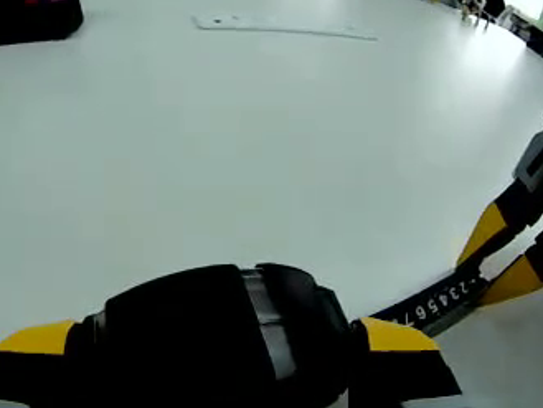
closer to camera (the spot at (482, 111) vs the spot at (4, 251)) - the spot at (4, 251)
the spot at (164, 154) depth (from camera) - 24 centimeters
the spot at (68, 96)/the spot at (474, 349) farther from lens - the spot at (68, 96)
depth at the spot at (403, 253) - 22 centimeters
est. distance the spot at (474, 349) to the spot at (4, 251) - 29 centimeters
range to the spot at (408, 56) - 52 centimeters
